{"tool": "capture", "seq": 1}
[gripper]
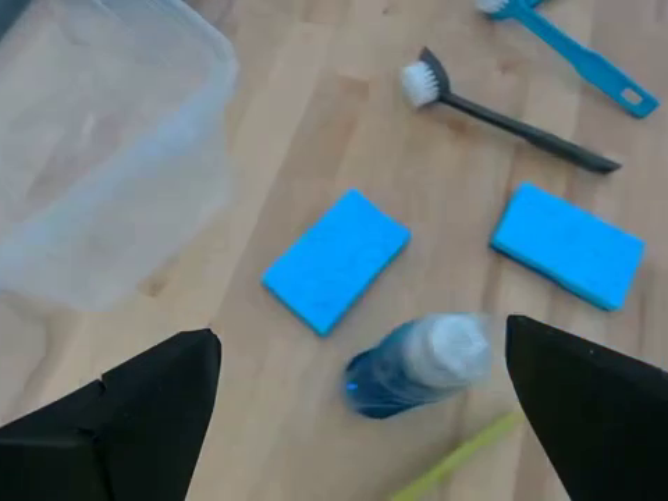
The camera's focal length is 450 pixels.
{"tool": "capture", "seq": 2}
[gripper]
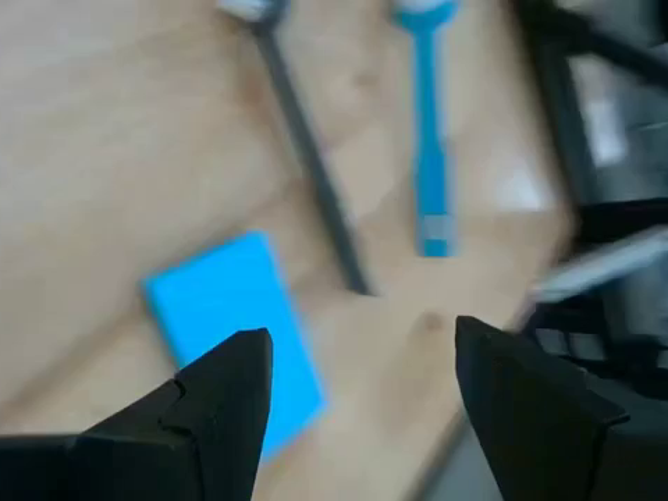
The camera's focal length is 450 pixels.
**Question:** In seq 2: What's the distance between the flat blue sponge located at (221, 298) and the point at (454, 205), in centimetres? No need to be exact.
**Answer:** 22 cm

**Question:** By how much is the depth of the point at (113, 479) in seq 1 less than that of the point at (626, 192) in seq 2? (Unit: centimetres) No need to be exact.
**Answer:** 46 cm

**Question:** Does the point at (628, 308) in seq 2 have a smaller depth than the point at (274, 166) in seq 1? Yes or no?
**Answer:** no

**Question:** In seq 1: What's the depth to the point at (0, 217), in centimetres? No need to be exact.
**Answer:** 35 cm

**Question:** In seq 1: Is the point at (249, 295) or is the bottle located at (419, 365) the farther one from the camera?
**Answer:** the point at (249, 295)

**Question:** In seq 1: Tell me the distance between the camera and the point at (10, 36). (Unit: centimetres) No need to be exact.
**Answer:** 41 cm

